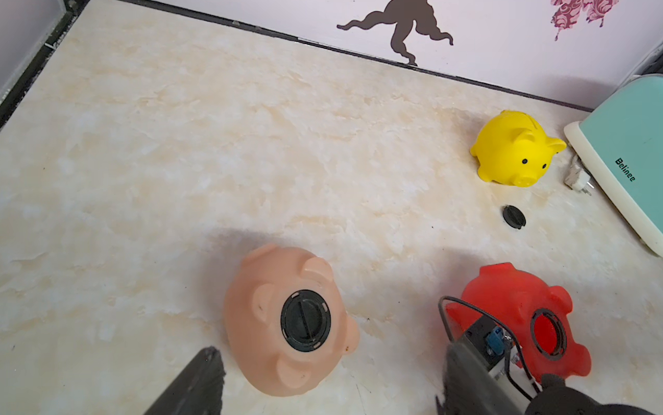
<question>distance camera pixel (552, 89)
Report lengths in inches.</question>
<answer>33.1in</answer>
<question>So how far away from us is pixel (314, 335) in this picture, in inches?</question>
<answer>11.6in</answer>
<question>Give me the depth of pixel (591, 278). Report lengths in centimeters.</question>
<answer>54.6cm</answer>
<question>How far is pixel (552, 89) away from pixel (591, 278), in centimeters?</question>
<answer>49.7cm</answer>
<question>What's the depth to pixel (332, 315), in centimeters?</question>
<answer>30.5cm</answer>
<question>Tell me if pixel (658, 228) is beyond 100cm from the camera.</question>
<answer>no</answer>
